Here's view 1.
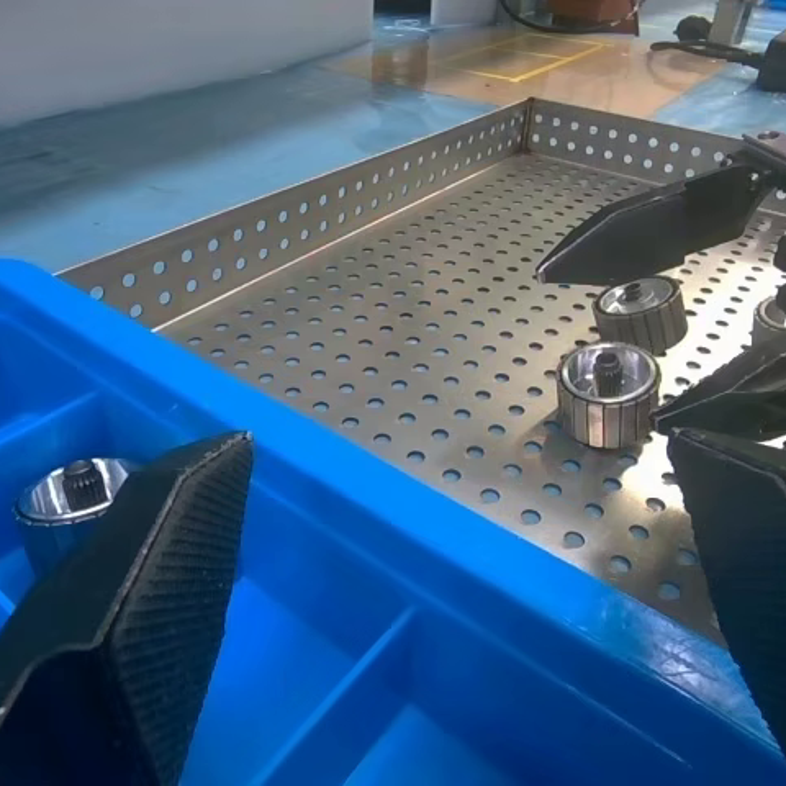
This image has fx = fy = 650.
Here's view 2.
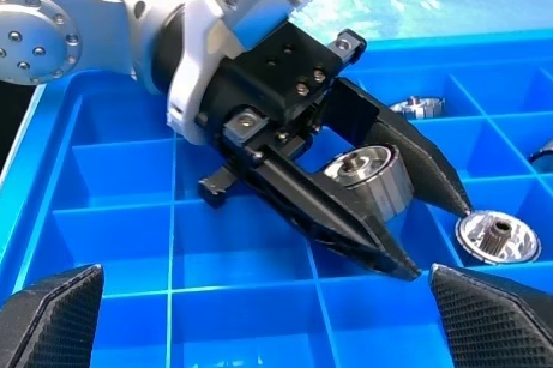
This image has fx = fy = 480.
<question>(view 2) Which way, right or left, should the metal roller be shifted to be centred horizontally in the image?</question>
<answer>left</answer>
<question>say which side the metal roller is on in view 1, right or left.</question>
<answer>right</answer>
